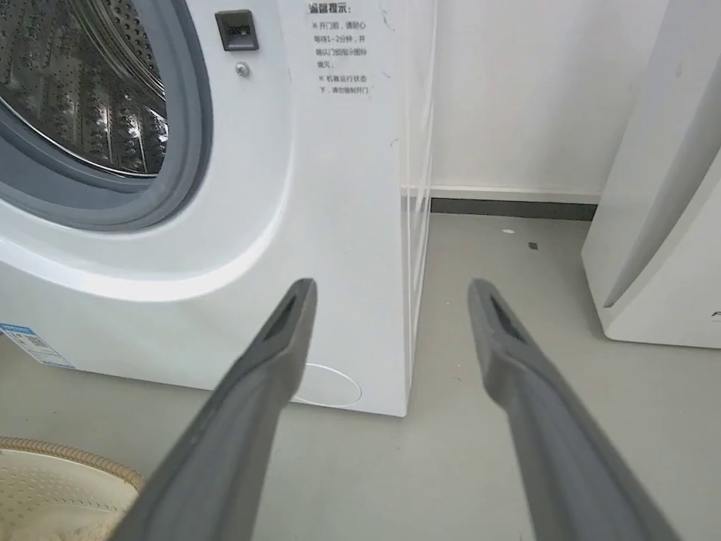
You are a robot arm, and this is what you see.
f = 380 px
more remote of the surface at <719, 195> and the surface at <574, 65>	the surface at <574, 65>
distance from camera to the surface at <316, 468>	508 millimetres
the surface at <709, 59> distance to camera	339 millimetres
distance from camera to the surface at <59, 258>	445 millimetres
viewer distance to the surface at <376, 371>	444 millimetres
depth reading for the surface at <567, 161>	747 millimetres
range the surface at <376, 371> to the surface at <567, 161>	611 millimetres
